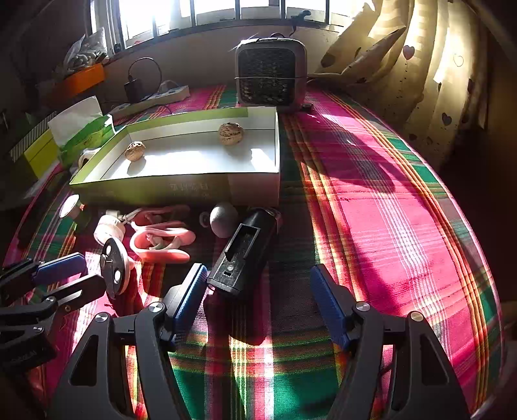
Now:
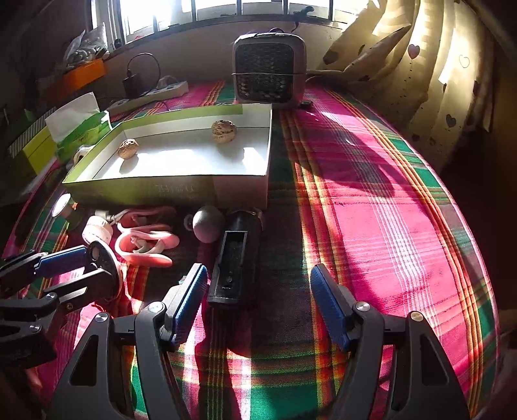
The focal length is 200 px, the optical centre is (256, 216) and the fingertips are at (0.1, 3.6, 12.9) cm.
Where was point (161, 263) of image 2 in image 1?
[179, 258]
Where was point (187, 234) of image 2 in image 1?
[203, 230]
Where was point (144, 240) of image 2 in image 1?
[160, 237]
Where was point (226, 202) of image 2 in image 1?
[240, 199]
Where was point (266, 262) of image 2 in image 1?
[279, 255]
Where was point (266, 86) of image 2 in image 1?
[268, 90]
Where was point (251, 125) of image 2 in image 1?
[257, 127]
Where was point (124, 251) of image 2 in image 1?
[140, 248]
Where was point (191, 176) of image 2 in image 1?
[204, 175]
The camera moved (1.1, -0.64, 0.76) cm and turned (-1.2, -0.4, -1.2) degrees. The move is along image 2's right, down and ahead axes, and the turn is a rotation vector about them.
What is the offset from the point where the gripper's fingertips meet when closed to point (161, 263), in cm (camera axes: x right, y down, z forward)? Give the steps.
Same point in image 1: (179, 258)
Lens distortion: too large to triangulate
Depth ~ 12.0 cm
Right of the camera ~ -6.3 cm
Down from the camera ~ 3.1 cm
From the fingertips = (right, down, depth) - fingertips = (-6.3, 3.1, 12.0) - (0.1, 3.6, 12.9) = (-6.4, -0.5, -0.9) cm
If I closed now, would that point be between the fingertips? no
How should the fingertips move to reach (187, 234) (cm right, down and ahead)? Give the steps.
Same point in image 1: (203, 230)
Lens distortion: too large to triangulate
Depth ~ 14.7 cm
Right of the camera ~ -5.4 cm
Down from the camera ~ 1.3 cm
From the fingertips = (right, down, depth) - fingertips = (-5.4, 1.3, 14.7) - (0.1, 3.6, 12.9) = (-5.5, -2.3, 1.8) cm
If I closed now, would that point be between the fingertips? no
